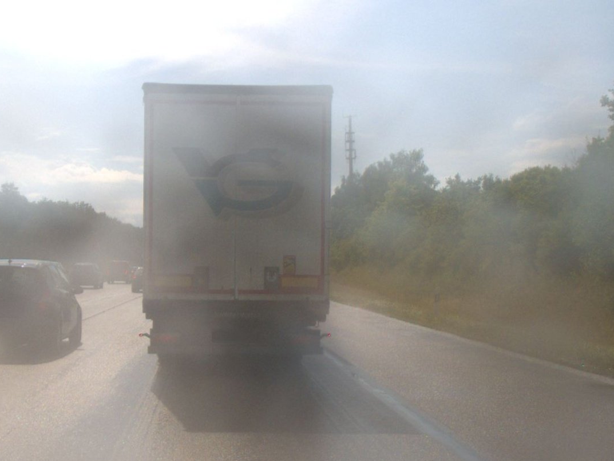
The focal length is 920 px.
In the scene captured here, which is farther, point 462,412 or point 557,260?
point 557,260

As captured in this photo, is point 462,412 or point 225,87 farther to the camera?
point 225,87

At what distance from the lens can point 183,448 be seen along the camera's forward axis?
7.61m

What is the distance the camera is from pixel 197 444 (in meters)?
7.79

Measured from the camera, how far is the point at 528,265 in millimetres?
40946

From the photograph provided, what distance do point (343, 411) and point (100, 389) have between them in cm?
346

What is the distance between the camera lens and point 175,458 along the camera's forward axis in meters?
7.14

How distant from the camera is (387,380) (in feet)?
40.7

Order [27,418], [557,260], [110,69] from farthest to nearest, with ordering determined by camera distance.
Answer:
[557,260]
[110,69]
[27,418]

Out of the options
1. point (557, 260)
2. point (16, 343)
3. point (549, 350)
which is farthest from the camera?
point (557, 260)

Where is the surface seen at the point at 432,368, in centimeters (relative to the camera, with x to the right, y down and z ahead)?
(193, 202, 1434)

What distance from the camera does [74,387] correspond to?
443 inches

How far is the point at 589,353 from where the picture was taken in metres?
16.2

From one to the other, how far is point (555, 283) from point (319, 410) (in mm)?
28142

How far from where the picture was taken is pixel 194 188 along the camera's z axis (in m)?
12.3

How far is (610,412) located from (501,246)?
37060 mm

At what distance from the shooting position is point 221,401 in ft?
33.8

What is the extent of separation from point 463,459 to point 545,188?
1378 inches

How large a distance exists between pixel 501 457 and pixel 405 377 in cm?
553

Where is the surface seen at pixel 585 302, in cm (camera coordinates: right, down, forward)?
(937, 232, 3207)

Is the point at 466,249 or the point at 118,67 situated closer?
the point at 118,67

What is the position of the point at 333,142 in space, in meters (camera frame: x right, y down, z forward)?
(0.35, -1.11, 12.38)

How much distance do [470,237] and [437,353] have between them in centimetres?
3627
